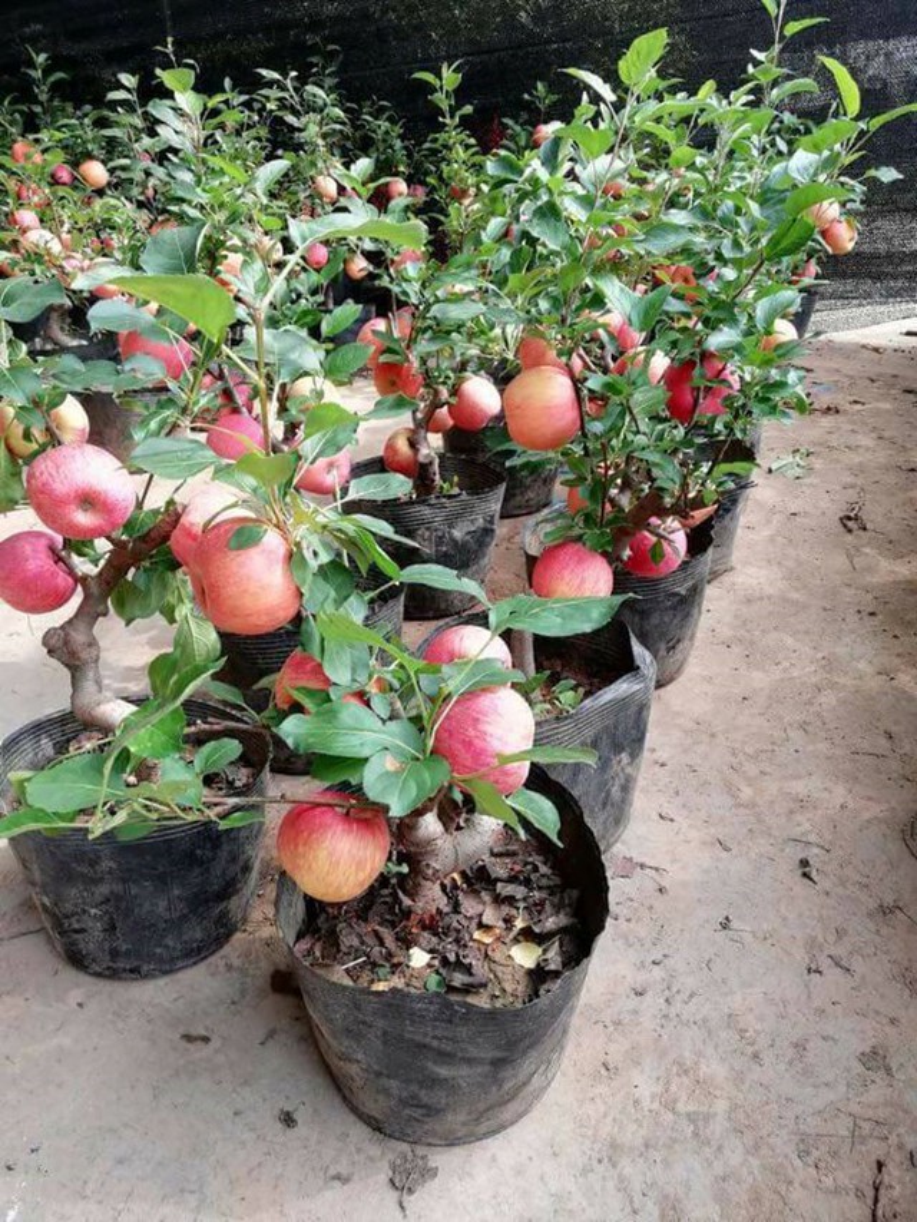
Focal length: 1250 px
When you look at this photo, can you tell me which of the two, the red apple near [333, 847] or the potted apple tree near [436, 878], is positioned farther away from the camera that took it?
That's the potted apple tree.
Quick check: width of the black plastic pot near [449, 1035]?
My estimate is 24.1 cm.
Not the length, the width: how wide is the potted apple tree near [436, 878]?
Just about 23.6 cm.
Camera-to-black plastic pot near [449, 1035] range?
Its depth is about 88.9 cm.
